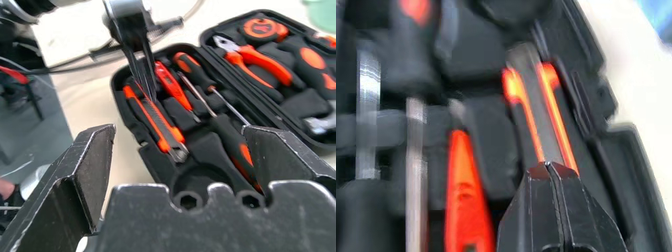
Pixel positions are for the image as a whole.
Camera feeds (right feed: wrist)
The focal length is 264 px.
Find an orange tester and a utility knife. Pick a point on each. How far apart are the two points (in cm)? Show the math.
Orange tester: at (463, 211), depth ≈ 10.6 cm
Utility knife: at (527, 97), depth ≈ 13.0 cm
Offset across the image ≈ 5.8 cm
Depth offset = 13.0 − 10.6 = 2.4 cm
Distance = √(offset across the image² + depth offset²) = √(5.8² + 2.4²) = 6.3 cm
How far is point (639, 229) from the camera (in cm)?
10.3
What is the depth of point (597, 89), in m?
0.127
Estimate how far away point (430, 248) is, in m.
0.107
